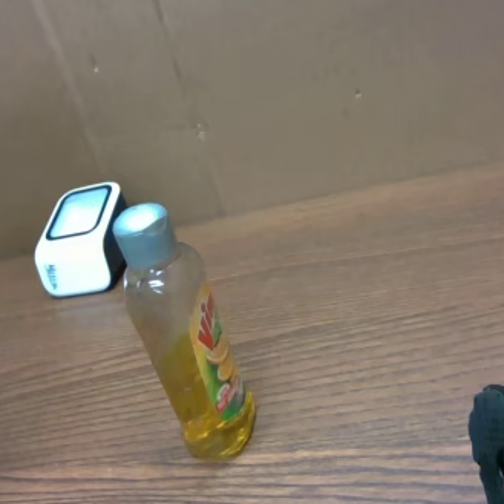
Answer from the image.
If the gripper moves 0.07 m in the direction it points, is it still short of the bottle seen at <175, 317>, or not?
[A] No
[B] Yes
[B]
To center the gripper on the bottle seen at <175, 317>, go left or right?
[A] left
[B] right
[A]
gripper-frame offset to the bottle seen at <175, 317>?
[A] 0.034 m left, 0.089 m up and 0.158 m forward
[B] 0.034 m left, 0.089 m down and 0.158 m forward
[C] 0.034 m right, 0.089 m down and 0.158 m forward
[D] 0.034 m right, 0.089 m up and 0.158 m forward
[B]
